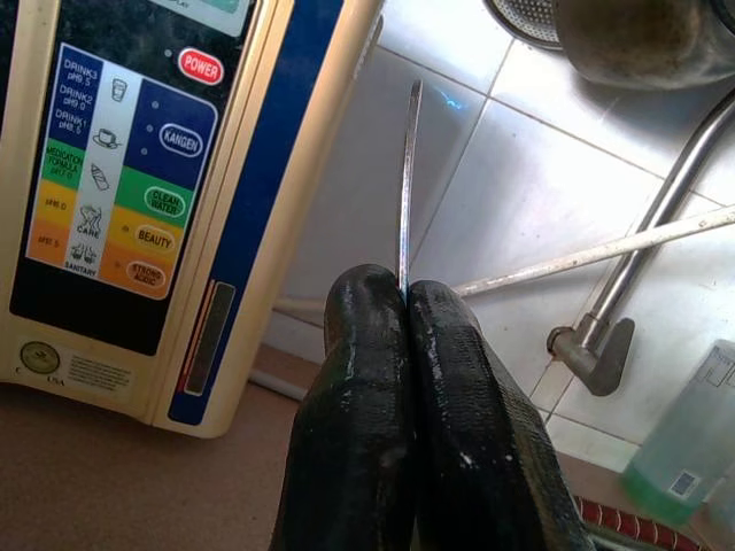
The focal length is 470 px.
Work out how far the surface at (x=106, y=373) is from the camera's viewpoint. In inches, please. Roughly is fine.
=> 10
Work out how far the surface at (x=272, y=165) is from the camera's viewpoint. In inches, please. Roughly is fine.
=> 8
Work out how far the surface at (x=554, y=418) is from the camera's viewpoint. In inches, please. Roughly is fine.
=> 18
